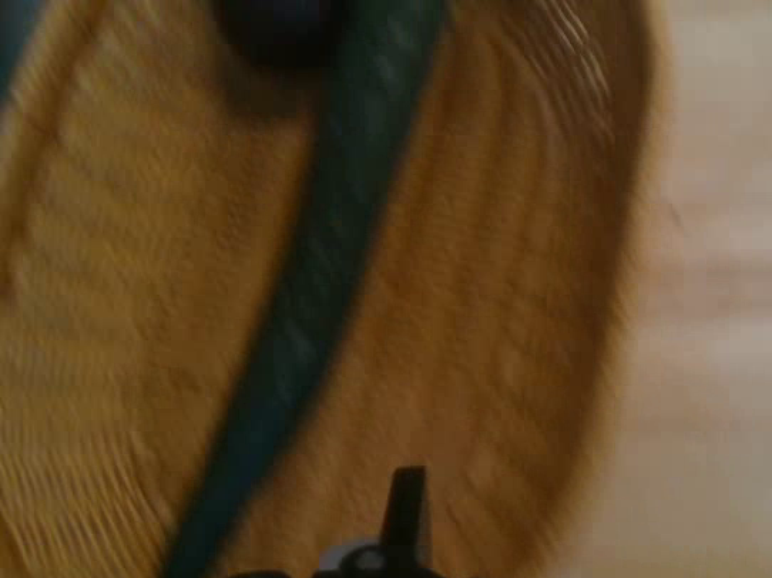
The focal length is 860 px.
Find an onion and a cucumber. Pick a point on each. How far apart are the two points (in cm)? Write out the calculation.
Onion: at (271, 22), depth ≈ 36.7 cm
Cucumber: at (335, 269), depth ≈ 35.4 cm
Gap in the image plane ≈ 10.9 cm
Depth gap = 36.7 − 35.4 = 1.3 cm
Total distance = √(gap in the image plane² + depth gap²) = √(10.9² + 1.3²) = 11.0 cm
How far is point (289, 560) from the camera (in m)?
0.359
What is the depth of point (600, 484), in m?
0.354
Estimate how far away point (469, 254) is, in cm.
38.1
